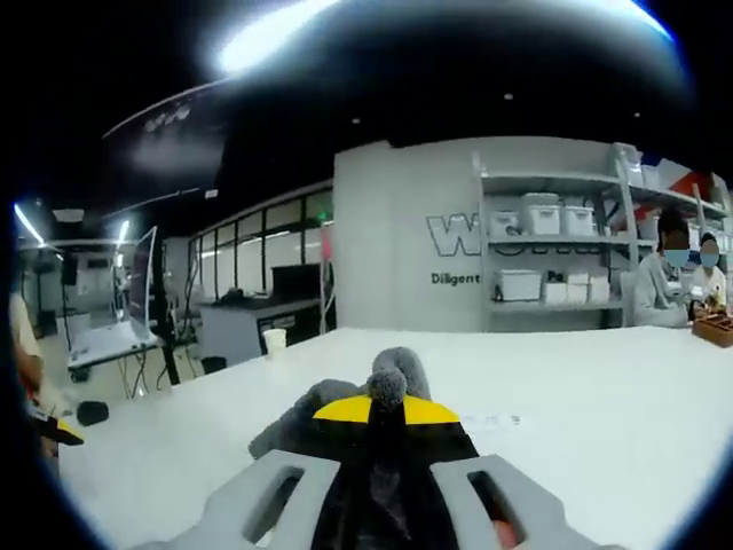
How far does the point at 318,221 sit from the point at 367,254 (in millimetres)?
1304

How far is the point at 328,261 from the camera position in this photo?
8.740 feet

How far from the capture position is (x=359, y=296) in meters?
2.787

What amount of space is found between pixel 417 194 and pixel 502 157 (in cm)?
110.4

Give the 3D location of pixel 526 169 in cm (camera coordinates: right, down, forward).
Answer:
(162.1, -128.5, 210.9)

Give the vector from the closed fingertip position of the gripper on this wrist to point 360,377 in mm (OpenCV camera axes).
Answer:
(-59, 171, 433)

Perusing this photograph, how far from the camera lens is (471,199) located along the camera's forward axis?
239.5cm

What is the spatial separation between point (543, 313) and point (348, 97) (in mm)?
2879

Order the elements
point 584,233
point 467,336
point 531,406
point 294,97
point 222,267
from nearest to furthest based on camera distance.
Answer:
point 531,406 < point 467,336 < point 584,233 < point 294,97 < point 222,267

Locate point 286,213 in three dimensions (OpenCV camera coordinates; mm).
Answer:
(-1598, -1222, 3829)

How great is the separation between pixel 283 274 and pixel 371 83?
8.770 feet

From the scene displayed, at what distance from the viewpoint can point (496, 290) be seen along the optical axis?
82.87 inches

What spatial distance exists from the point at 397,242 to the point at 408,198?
0.521m

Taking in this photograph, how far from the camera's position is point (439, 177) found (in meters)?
2.502

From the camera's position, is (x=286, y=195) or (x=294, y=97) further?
(x=286, y=195)

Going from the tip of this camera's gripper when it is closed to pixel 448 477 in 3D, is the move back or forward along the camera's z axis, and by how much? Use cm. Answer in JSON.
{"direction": "back", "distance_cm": 7.6}

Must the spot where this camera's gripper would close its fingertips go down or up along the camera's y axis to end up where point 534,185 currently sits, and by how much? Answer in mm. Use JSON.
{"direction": "up", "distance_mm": 983}

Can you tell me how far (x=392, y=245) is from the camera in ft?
8.787

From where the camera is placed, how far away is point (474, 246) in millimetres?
2418

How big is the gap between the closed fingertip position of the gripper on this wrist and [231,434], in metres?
0.355

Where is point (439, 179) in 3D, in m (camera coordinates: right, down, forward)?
(0.669, -1.192, 2.504)

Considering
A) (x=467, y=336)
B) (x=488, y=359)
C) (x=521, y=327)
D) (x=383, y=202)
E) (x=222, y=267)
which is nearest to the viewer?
(x=488, y=359)

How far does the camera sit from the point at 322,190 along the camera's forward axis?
3468mm

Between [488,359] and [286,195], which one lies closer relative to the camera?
[488,359]

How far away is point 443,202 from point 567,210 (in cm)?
135.7

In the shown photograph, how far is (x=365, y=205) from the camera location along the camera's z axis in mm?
2717

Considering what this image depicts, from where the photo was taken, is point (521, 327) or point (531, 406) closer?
point (531, 406)
